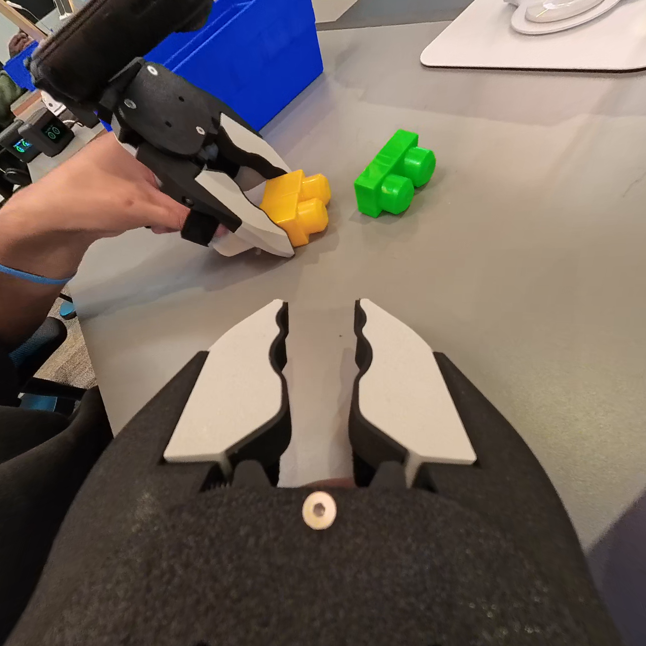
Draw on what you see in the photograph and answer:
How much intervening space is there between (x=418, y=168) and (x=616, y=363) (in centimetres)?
17.5

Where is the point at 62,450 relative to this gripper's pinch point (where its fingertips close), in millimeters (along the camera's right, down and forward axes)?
(-223, 119, 89)

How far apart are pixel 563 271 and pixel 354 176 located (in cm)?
19.3

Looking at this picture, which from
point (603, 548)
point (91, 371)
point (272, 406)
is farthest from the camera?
point (91, 371)

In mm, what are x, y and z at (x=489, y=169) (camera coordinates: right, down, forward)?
(132, -122, 215)

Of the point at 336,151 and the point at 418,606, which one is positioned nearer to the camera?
the point at 418,606

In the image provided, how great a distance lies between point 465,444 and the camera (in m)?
0.064

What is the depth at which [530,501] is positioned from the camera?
0.054m

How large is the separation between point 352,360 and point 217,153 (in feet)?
0.702

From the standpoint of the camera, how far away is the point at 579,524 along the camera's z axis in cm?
11.5

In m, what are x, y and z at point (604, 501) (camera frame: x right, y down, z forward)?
(0.120, 0.076, 0.115)

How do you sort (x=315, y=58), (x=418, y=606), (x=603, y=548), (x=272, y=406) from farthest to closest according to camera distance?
(x=315, y=58) > (x=603, y=548) > (x=272, y=406) > (x=418, y=606)

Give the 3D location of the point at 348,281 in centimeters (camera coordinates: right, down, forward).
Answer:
(2.0, -3.3, 21.4)

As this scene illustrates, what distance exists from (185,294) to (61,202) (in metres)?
0.111

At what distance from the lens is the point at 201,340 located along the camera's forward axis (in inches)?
9.49

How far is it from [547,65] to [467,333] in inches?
10.44

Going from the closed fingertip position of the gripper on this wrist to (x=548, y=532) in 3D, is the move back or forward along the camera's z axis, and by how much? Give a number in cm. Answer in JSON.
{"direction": "back", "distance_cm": 9.3}

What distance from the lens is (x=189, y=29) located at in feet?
0.451

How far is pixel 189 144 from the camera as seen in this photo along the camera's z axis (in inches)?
7.28

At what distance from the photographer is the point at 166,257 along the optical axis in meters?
0.321

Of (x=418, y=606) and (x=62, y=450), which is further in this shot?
(x=62, y=450)

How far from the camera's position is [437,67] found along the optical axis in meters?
0.300

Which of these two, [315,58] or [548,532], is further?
[315,58]

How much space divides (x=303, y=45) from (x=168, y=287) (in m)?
0.361

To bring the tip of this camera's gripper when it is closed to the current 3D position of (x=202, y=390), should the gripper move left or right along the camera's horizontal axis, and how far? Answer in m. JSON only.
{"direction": "left", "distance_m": 0.034}

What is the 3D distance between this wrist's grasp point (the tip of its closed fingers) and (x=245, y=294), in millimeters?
127

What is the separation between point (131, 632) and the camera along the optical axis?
1.45 inches
